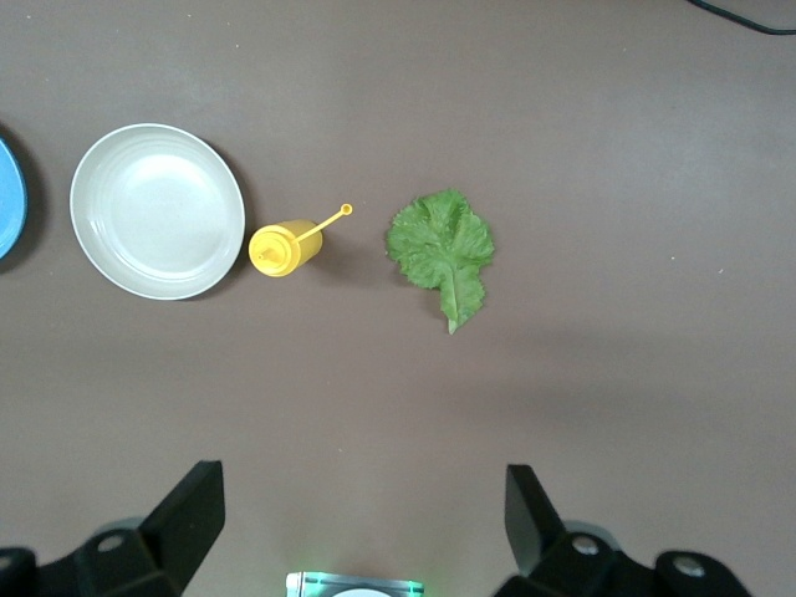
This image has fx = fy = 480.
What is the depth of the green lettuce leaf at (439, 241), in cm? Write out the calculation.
Real size ≈ 14.3 cm
Edge pixels: (409, 204), (483, 297)
Apparent size = √((483 - 409)² + (297 - 204)²) = 119 px
Depth = focal length × real size / apparent size = 480 × 14.3 / 119 = 57.7 cm
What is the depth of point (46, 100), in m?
0.541
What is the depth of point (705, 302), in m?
0.600
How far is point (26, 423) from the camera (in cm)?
62.5
